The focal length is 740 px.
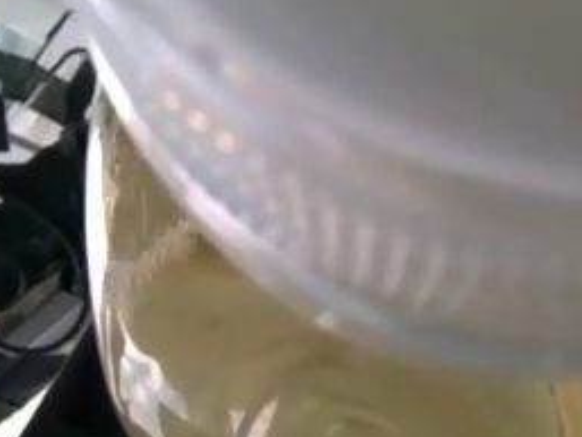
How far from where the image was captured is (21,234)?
569 mm

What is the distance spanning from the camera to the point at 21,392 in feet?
1.988

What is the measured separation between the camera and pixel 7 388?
23.74 inches

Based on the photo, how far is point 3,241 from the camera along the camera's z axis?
22.34 inches
